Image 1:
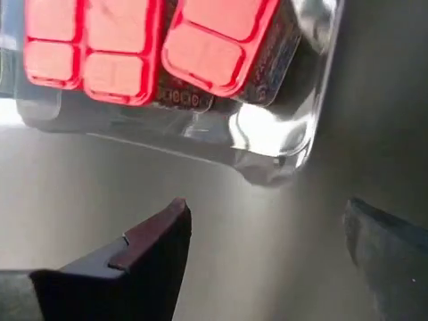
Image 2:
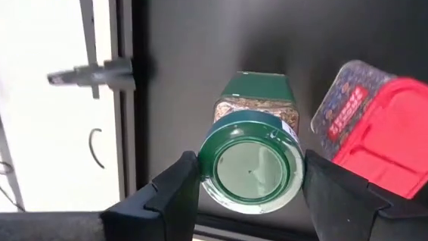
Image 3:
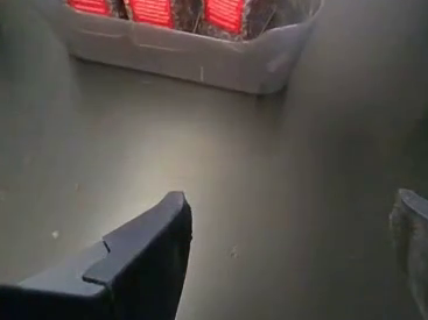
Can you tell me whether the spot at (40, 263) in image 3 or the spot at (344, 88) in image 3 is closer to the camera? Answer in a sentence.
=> Between the spot at (40, 263) in image 3 and the spot at (344, 88) in image 3, the lens is nearest to the spot at (40, 263) in image 3.
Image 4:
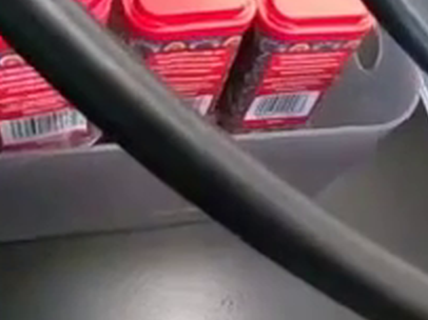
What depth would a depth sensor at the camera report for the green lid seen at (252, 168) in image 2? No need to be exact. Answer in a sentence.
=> The green lid seen at (252, 168) in image 2 lies at roughly 9 cm from the camera.
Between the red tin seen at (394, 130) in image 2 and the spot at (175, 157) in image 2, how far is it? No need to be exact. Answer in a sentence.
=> In the real scene, the spot at (175, 157) in image 2 and the red tin seen at (394, 130) in image 2 are separated by 20 cm, point to point.
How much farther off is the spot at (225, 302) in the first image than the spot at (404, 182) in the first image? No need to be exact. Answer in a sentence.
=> The depth gap between the spot at (404, 182) in the first image and the farther spot at (225, 302) in the first image is 7 cm.
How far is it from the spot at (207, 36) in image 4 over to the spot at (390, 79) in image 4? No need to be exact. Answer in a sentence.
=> The vector from the spot at (207, 36) in image 4 to the spot at (390, 79) in image 4 has a length of 7 cm.
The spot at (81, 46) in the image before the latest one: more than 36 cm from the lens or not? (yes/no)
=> No.
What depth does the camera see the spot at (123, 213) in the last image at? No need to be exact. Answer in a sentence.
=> The camera depth at the spot at (123, 213) in the last image is 28 cm.
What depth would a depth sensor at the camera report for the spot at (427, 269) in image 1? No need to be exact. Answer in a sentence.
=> The range from the camera to the spot at (427, 269) in image 1 is 6 cm.
